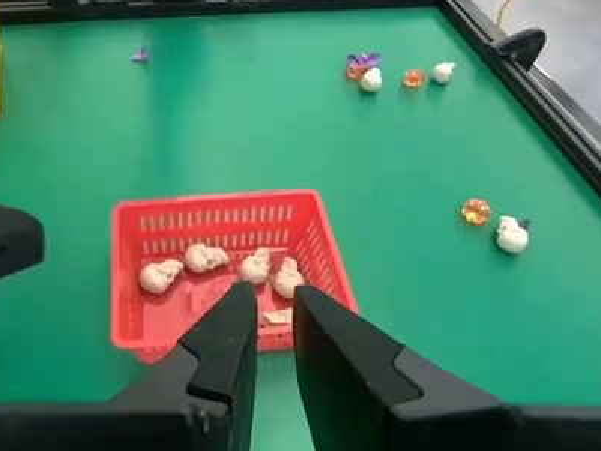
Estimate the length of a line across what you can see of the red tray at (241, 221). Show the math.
True span: about 15.4 cm
Opposite edges: (111, 288), (331, 234)
Apparent span = sqrt((331 - 111)^2 + (288 - 234)^2) = 227 px
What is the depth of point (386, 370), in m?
0.07
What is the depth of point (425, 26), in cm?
65.5
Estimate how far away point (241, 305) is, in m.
0.09
